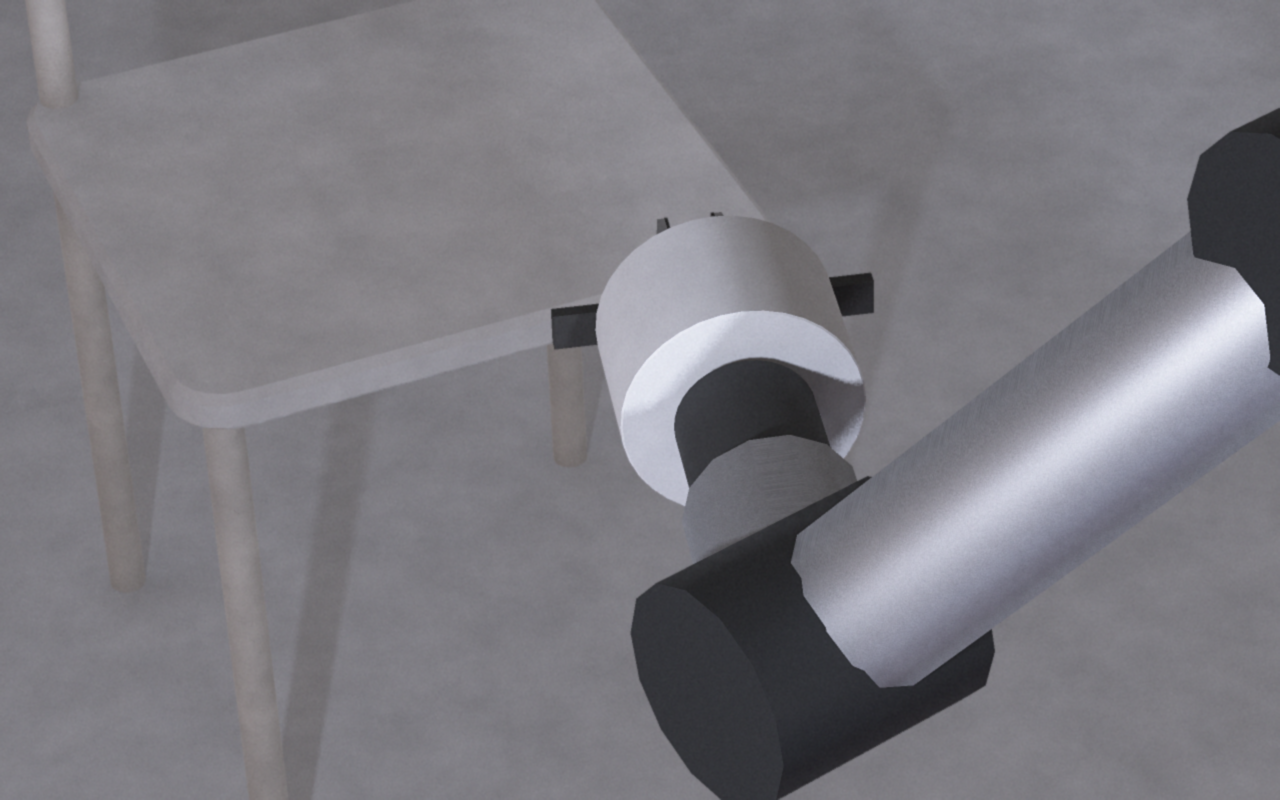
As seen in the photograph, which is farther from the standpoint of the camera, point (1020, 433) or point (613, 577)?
point (613, 577)

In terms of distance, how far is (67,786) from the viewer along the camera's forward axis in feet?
10.167

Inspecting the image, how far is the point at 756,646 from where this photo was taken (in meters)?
1.252

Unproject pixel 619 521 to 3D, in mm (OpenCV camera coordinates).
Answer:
(-17, 98, 3327)

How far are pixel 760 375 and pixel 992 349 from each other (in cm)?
213.2

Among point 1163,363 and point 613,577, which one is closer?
point 1163,363

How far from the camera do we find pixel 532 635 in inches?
126.71

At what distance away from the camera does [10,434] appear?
344.6cm

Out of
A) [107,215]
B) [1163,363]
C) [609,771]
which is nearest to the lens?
[1163,363]

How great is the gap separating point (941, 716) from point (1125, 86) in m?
0.889

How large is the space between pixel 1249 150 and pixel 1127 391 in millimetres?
89

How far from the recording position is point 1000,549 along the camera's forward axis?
48.18 inches

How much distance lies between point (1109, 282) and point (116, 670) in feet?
3.093

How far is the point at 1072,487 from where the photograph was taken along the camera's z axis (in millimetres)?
1204

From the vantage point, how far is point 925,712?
50.98 inches

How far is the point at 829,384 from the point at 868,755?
172.2cm

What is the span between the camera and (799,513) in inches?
51.29

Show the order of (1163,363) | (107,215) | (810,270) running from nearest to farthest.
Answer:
(1163,363), (810,270), (107,215)

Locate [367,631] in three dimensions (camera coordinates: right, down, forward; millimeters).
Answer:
(-214, 181, 3229)

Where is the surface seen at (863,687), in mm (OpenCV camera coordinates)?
(69, 88, 1267)

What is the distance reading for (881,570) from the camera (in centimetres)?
124.6

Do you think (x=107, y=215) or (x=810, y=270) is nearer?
(x=810, y=270)

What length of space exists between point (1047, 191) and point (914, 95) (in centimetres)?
19.5
